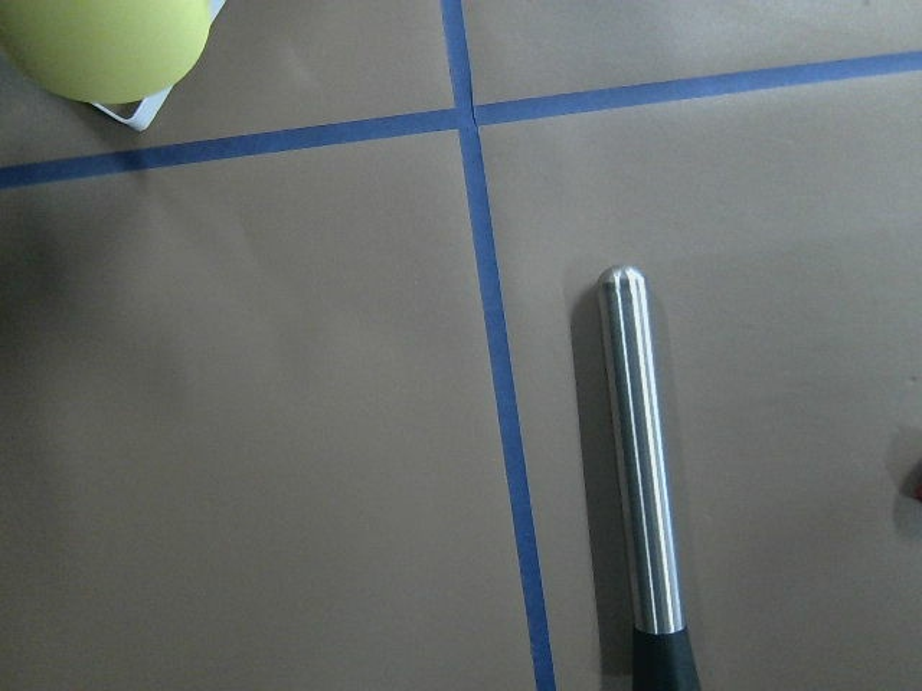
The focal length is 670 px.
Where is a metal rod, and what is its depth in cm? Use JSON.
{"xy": [623, 284], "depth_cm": 31.3}
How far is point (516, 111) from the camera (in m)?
0.324
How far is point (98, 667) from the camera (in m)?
0.323
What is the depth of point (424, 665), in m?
0.331
